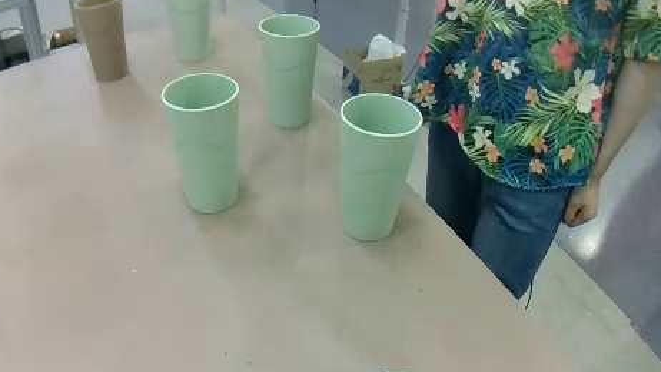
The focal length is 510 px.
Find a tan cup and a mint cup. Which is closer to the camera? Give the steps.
Tan cup: pixel (99, 9), depth ~ 79.3 cm
Mint cup: pixel (209, 152), depth ~ 58.0 cm
Compare the depths: 58.0 < 79.3
Answer: mint cup
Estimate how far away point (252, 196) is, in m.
0.677
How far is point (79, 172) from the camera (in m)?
0.716
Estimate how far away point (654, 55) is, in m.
0.559
